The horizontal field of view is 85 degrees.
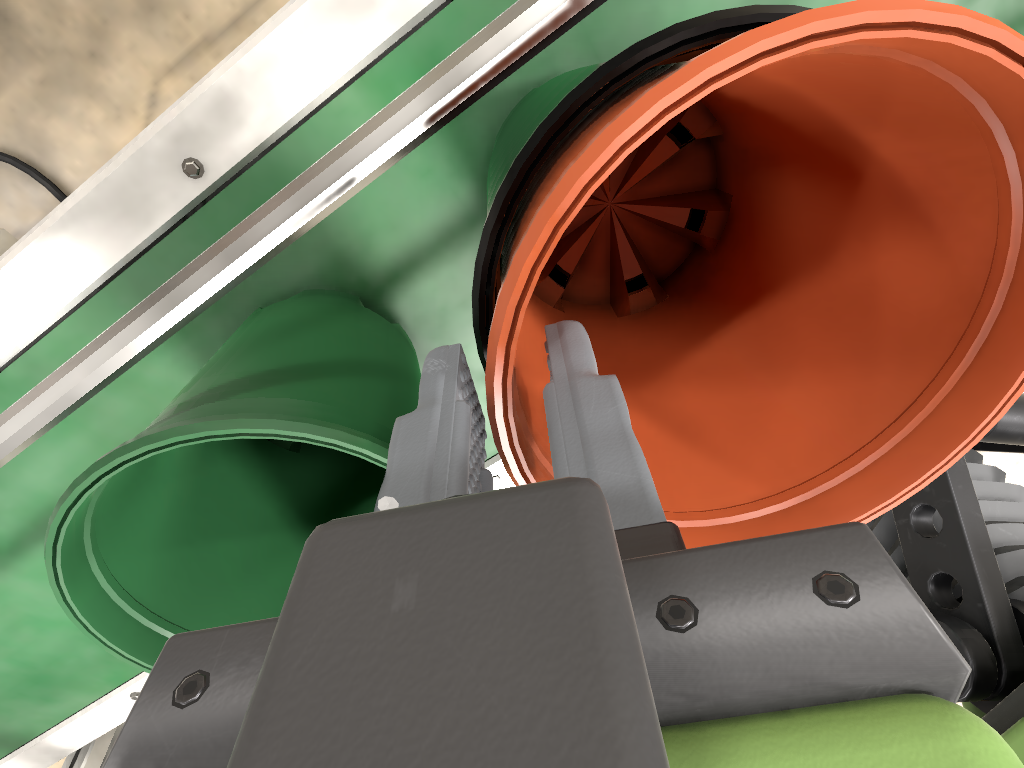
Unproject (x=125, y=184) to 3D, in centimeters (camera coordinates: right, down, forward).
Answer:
(-18.9, -9.8, 27.3)

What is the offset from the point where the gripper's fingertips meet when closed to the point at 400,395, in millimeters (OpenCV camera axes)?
(-50, 8, 90)

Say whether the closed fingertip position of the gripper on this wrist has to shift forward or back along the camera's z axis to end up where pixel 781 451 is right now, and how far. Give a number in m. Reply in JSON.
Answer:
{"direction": "forward", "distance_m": 0.043}

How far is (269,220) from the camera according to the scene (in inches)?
5.64

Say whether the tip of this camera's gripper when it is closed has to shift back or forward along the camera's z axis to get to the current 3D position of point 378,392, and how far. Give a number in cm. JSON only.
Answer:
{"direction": "forward", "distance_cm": 7.5}

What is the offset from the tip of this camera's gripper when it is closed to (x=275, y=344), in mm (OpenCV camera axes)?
(-103, -15, 84)

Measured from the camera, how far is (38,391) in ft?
0.53

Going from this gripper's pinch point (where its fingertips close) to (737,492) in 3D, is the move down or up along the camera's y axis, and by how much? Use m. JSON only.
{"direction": "down", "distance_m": 0.041}

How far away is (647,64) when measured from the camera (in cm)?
13.6

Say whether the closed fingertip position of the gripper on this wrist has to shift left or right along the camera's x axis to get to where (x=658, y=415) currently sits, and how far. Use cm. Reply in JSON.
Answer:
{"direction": "right", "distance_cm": 6.0}

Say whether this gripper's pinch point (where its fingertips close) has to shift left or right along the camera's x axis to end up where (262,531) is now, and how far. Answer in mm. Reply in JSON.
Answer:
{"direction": "left", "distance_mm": 135}

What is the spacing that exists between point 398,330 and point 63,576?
0.18m

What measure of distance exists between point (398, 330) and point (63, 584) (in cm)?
18.5

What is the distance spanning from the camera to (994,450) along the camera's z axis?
56.1 cm

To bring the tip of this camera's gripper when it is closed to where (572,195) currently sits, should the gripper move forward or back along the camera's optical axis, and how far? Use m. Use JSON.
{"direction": "back", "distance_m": 0.051}

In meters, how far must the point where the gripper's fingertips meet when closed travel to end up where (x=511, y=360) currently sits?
0.03

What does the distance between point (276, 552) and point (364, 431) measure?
14.3 centimetres

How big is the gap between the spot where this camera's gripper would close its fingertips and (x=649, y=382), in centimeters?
10.6

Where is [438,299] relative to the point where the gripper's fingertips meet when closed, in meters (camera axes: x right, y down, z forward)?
(-0.044, -0.048, 0.173)

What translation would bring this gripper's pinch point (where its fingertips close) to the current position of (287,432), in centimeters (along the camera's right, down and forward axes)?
(-7.1, 1.8, 1.8)
